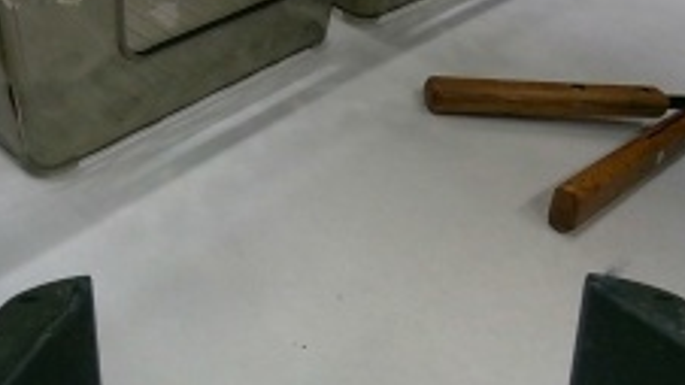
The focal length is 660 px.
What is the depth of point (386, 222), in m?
0.22
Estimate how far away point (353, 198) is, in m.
0.22
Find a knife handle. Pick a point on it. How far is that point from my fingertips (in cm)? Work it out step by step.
Where the fingertips would meet: at (341, 311), depth ≈ 11.4 cm
Knife handle: at (456, 95), depth ≈ 25.9 cm
Ahead = object depth − fingertip depth = 25.9 − 11.4 = 14.5 cm
Right of the fingertips ≈ 5.8 cm
Down from the fingertips ≈ -7.5 cm
Total distance = √(ahead² + right² + down²) = √(14.5² + 5.8² + (-7.5)²) = 17.3 cm
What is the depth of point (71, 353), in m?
0.09
